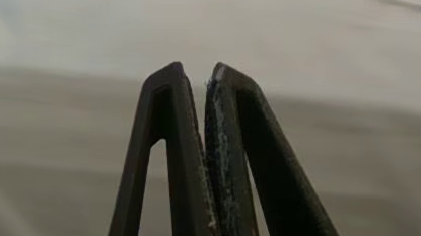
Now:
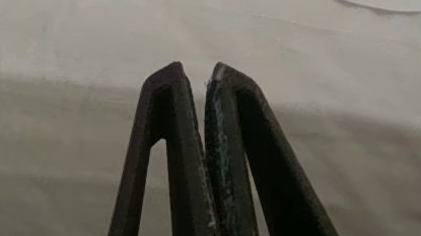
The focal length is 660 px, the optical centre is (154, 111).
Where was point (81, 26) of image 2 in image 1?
[127, 23]
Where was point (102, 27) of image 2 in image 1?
[148, 24]
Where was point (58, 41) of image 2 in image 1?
[104, 37]
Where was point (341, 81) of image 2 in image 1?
[384, 76]
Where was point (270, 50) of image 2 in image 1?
[313, 46]
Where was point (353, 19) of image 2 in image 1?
[393, 16]
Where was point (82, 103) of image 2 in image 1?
[130, 99]
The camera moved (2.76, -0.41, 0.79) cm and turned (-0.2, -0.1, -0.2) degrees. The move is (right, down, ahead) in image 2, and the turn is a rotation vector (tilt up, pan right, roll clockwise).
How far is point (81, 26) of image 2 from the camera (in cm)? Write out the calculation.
Match in image 1: (127, 23)
Lens distortion: small
Without the rotation = (127, 23) rotated by (0.2, 0.1, 0.2) degrees = (128, 21)
Shift in x = 128 - 81 = 47 px
Pixels from centre = 128 - 154 = -26 px
Depth = (focal length · move right - pixels from centre · move ahead) / shift = (660 · 2.76 - (-26) · 0.79) / 47 = (1821.6 - (-20.54)) / 47 = 1842.14 / 47 = 39.2 cm
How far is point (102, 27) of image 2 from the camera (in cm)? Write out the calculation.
Match in image 1: (148, 24)
Lens distortion: small
Without the rotation = (148, 24) rotated by (0.2, 0.1, 0.2) degrees = (149, 22)
Shift in x = 149 - 102 = 47 px
Pixels from centre = 149 - 154 = -5 px
Depth = (focal length · move right - pixels from centre · move ahead) / shift = (660 · 2.76 - (-5) · 0.79) / 47 = (1821.6 - (-3.95)) / 47 = 1825.55 / 47 = 38.8 cm
